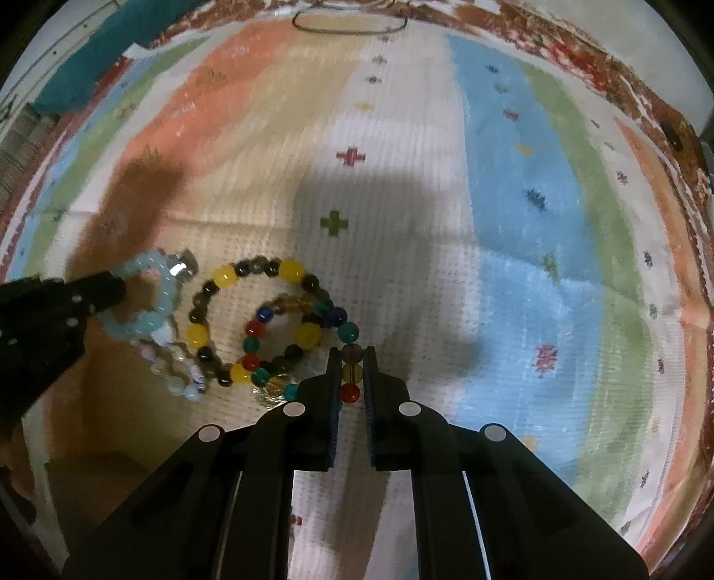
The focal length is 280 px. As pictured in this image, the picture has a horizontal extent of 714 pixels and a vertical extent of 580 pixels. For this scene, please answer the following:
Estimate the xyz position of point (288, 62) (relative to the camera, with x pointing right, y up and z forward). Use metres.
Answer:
(-0.073, 0.249, 0.213)

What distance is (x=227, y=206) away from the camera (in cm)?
16.0

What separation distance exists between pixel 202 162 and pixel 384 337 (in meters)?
0.185

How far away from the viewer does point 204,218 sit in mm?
158

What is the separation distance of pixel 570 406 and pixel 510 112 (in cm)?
26.4

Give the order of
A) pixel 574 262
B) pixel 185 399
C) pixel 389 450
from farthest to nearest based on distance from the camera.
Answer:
pixel 574 262
pixel 185 399
pixel 389 450

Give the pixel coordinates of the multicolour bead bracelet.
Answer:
(348, 332)

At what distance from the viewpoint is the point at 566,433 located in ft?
0.395

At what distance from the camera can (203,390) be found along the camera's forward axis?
0.413 ft

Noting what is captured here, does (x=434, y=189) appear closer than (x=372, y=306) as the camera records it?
No

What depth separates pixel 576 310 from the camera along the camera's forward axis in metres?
0.141

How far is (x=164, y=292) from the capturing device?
140 mm

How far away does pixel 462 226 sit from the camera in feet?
0.504

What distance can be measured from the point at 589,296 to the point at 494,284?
0.089m

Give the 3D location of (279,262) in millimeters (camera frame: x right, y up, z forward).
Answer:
(-42, 16, 148)

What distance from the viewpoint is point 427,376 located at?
129 millimetres

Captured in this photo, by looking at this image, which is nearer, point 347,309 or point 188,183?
point 347,309

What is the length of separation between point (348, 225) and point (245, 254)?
6.2 cm
